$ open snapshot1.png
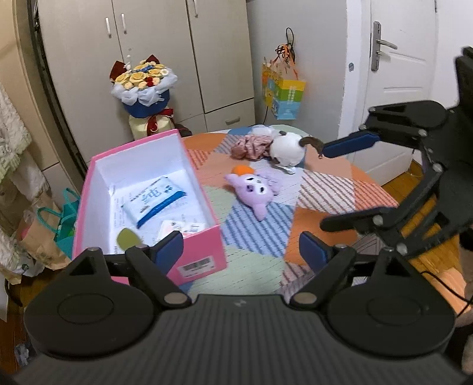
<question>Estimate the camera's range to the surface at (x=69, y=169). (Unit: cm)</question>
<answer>It's about 99.1 cm away.</answer>
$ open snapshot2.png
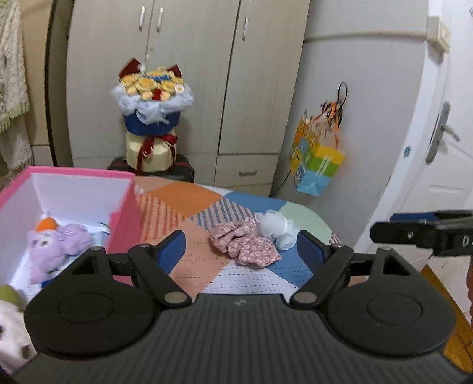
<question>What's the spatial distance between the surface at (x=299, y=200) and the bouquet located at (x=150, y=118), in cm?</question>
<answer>It's about 74.8 cm.</answer>
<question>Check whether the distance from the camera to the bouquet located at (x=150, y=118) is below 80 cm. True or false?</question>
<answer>true</answer>
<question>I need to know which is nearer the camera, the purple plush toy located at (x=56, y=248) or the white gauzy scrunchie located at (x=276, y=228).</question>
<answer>It's the purple plush toy.</answer>
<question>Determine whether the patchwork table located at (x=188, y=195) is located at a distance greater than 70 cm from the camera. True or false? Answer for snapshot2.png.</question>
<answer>false</answer>
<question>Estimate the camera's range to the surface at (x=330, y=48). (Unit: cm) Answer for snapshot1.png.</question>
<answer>About 66.9 cm.</answer>
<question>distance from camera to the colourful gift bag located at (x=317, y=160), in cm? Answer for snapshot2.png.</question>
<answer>Roughly 69.2 cm from the viewpoint.</answer>
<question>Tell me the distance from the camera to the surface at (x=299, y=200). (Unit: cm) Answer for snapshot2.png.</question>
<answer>The surface at (x=299, y=200) sits about 101.9 cm away.</answer>
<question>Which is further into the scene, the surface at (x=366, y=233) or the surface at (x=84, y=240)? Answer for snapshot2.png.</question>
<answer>Probably the surface at (x=366, y=233).</answer>
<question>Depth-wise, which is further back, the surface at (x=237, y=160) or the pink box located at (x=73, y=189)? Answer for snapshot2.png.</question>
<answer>The surface at (x=237, y=160) is deeper.</answer>
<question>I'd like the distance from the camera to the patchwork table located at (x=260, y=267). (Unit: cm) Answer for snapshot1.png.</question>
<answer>It's about 31.7 cm away.</answer>
